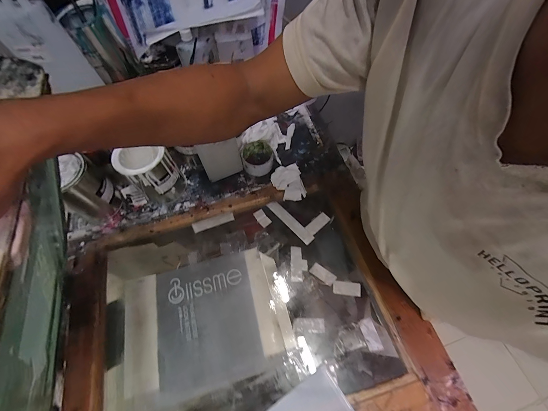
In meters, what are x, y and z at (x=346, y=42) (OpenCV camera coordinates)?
(0.075, -0.170, 0.257)

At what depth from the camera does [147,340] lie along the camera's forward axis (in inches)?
19.78

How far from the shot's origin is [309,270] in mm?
559

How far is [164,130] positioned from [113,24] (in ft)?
1.842

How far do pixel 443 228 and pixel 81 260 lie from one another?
72.6 centimetres

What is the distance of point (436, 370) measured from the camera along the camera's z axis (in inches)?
18.33

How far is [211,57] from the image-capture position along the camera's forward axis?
2.261 feet

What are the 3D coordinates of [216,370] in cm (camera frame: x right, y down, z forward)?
(-10.8, 31.3, 46.7)

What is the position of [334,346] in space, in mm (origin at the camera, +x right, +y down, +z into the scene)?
(119, 280, 489)

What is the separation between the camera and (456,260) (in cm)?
28.3

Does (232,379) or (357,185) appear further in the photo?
(357,185)

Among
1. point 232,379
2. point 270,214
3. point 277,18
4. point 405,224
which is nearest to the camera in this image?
point 405,224

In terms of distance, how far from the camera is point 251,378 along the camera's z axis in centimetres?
46.0

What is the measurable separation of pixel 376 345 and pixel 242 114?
1.617 feet

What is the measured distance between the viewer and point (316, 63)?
0.871 ft

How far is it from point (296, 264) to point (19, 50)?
72.7 centimetres

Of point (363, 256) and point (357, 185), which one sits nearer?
point (363, 256)

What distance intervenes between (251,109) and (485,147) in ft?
0.770

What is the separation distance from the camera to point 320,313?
51.6 cm

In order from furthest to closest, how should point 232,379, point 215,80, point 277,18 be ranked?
point 277,18 > point 232,379 > point 215,80

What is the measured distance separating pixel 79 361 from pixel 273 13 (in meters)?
0.984

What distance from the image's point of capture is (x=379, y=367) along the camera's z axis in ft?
1.541
